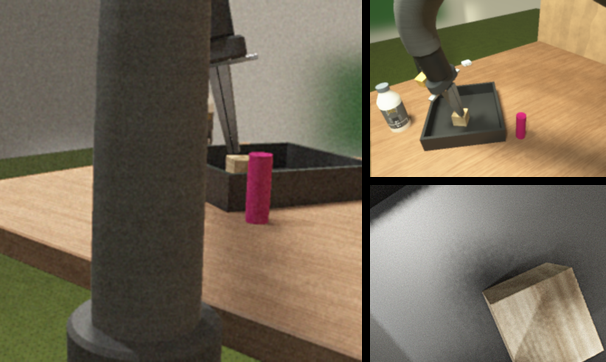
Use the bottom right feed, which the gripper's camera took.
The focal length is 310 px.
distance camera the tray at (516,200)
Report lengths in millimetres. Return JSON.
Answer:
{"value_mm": 155}
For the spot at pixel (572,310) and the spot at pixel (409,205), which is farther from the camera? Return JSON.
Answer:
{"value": "spot at pixel (409,205)"}
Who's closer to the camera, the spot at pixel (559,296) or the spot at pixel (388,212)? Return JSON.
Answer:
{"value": "spot at pixel (559,296)"}
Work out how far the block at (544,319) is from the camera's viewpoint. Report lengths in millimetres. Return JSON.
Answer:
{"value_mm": 125}
